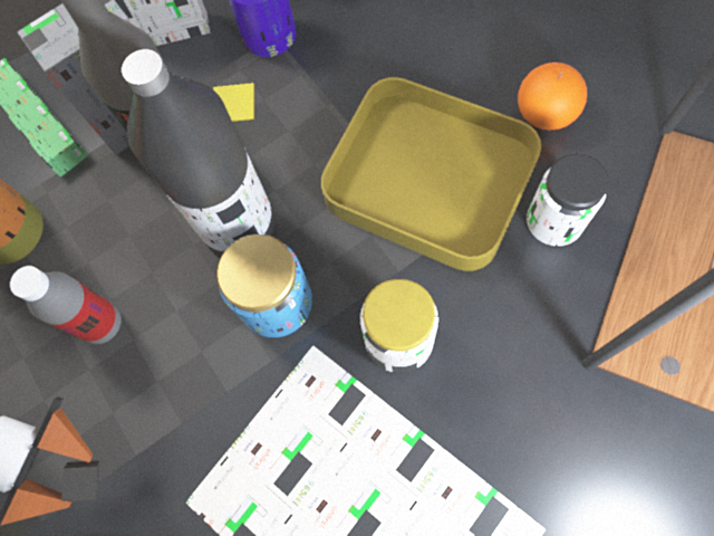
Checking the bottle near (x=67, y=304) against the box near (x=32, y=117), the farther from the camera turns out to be the box.
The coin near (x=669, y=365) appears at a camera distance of 668 millimetres.
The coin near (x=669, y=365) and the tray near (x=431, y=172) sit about 330 millimetres from each other.
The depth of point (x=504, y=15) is 832 millimetres.
